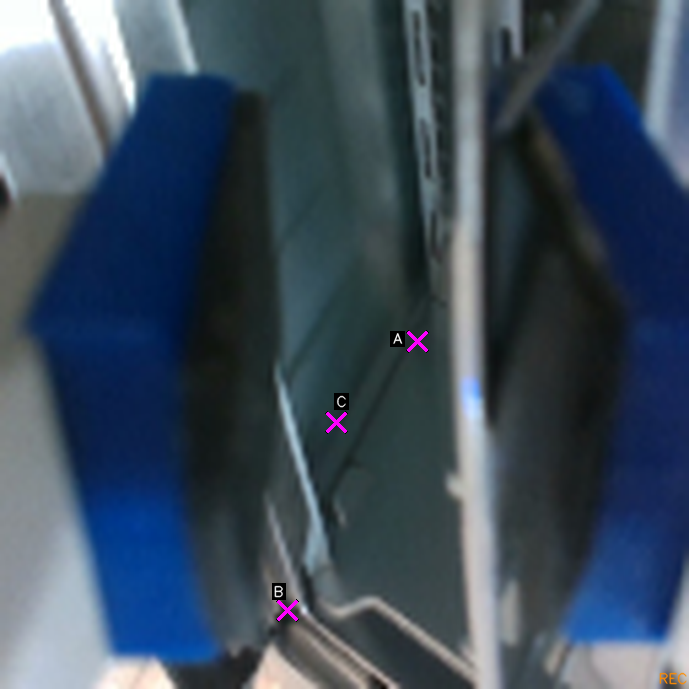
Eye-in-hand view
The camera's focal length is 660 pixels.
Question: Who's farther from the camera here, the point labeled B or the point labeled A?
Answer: the point labeled A

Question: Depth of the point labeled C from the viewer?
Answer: around 18.2 centimetres

